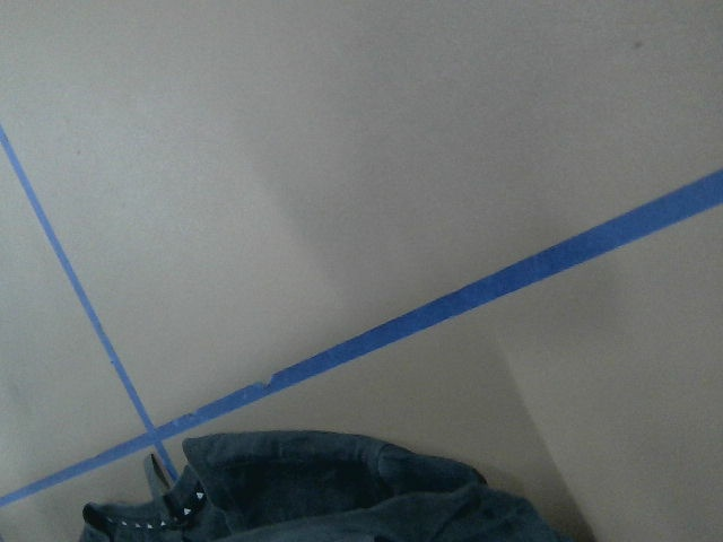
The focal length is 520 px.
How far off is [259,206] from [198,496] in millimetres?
207

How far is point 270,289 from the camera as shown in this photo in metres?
0.275

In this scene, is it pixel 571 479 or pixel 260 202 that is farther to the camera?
pixel 260 202

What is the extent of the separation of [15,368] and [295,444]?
32.4 cm

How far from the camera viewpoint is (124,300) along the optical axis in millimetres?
346

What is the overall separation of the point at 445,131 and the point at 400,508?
16.1cm

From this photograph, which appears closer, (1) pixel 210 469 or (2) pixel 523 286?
(2) pixel 523 286

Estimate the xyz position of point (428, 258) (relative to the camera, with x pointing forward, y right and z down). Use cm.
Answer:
(22.3, 2.8, -0.5)

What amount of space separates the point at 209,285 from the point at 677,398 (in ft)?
0.763

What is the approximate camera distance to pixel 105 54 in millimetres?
300

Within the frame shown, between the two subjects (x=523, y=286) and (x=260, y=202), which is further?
(x=260, y=202)

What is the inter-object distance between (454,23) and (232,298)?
7.09 inches

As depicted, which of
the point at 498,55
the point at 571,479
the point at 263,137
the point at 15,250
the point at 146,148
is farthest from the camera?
the point at 15,250

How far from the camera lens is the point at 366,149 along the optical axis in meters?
0.227

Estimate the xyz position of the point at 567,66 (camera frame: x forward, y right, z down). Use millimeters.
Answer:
(180, 71, -70)

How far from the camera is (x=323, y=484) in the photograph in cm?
28.0

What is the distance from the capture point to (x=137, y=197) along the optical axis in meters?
0.314

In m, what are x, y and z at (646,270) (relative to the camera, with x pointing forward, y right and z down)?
(0.182, 0.099, 0.000)

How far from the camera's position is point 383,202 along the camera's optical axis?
22.9cm

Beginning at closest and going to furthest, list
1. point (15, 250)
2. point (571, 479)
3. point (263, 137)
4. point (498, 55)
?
point (498, 55) → point (571, 479) → point (263, 137) → point (15, 250)

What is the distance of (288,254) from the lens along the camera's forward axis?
0.263 meters

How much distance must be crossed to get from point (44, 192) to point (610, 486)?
0.385 m

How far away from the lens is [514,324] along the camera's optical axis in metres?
0.210
